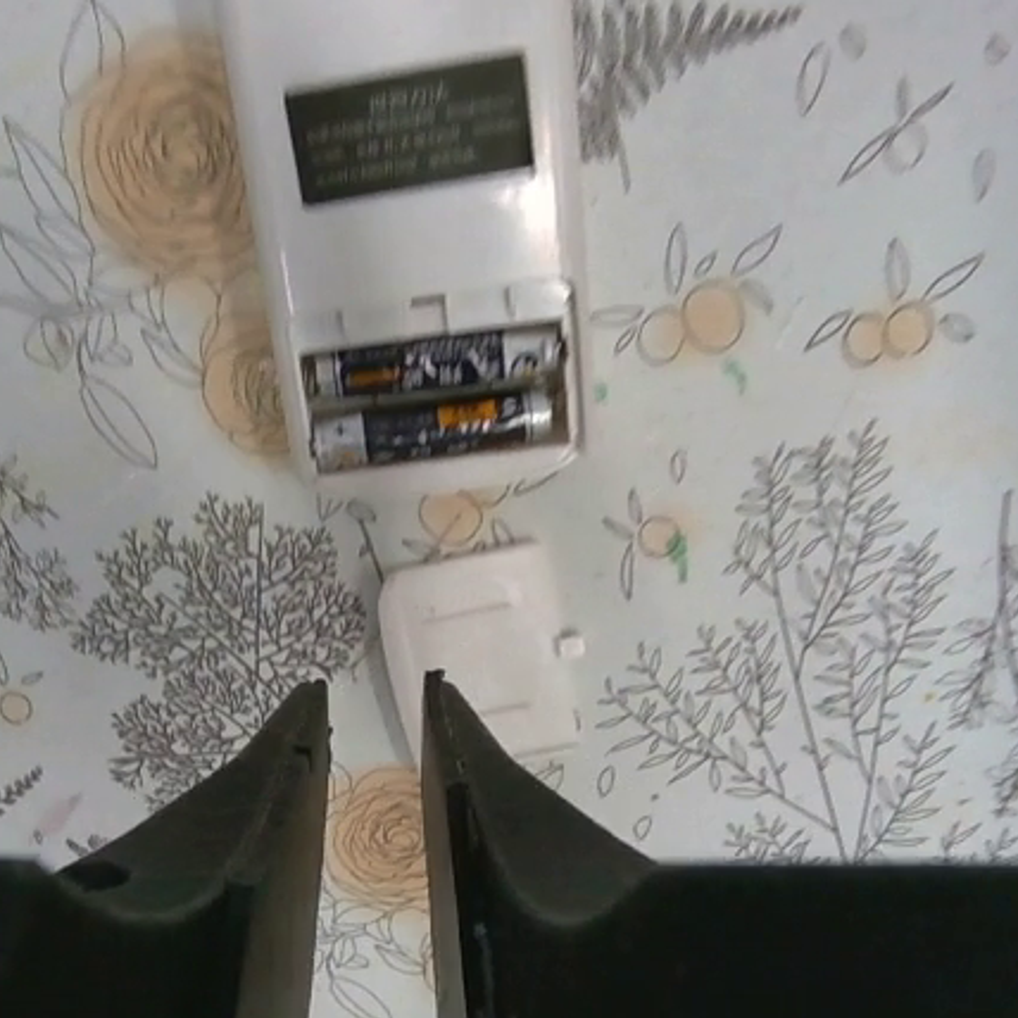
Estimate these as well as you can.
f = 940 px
The real-world length of the dark label @ [438, 124] comes to approximately 4 centimetres.
